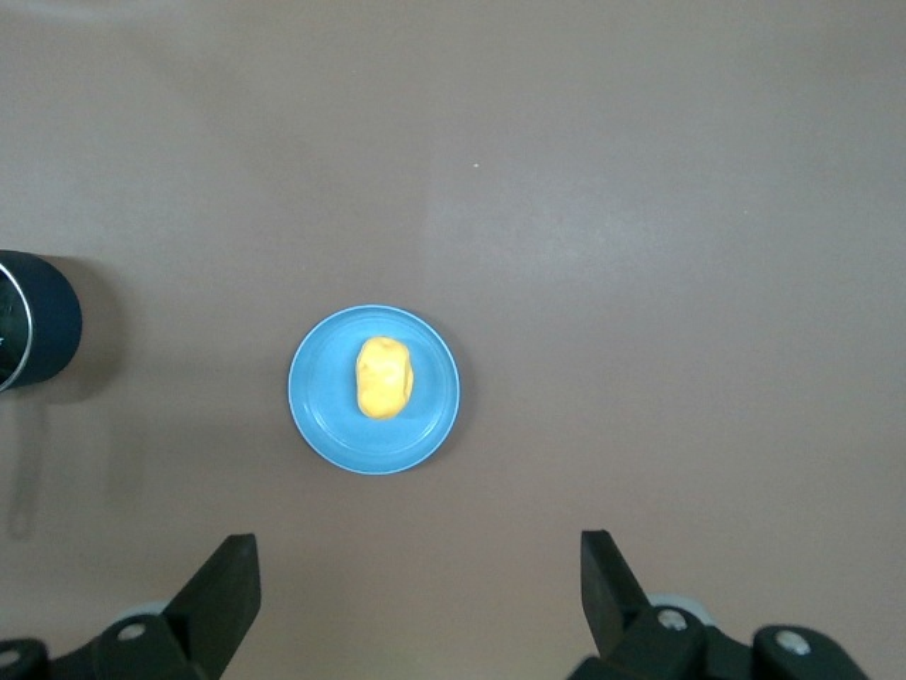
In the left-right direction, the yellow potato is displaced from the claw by 2.5 in to the left.
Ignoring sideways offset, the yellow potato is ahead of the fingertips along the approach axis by 17.3 in.
